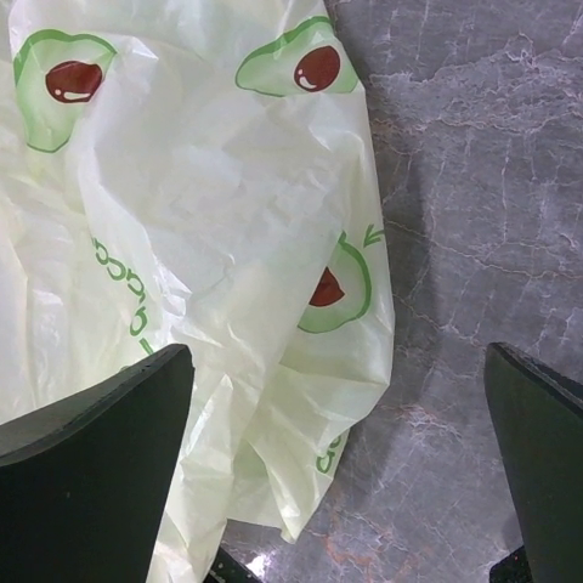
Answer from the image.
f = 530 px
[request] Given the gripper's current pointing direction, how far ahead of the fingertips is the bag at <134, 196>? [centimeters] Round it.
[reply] 6 cm.
